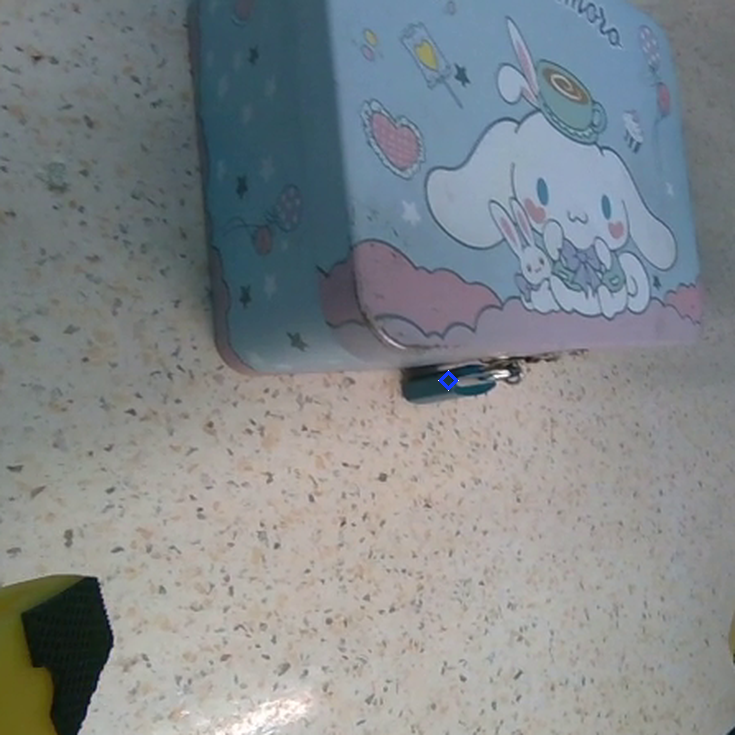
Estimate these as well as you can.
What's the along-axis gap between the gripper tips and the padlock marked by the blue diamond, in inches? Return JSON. {"value_in": 5.3}
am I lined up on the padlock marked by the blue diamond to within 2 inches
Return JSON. {"value": true}
